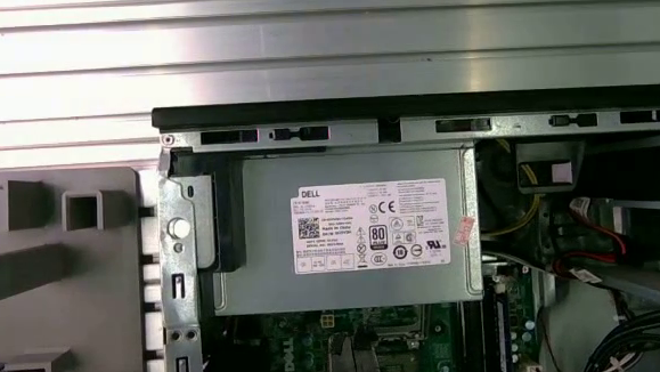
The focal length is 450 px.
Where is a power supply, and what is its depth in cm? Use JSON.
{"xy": [353, 241], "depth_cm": 22.4}
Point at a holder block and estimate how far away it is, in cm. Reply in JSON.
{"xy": [17, 275], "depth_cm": 31.6}
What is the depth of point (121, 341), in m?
0.370
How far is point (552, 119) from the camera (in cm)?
21.7
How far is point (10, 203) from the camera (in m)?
0.335
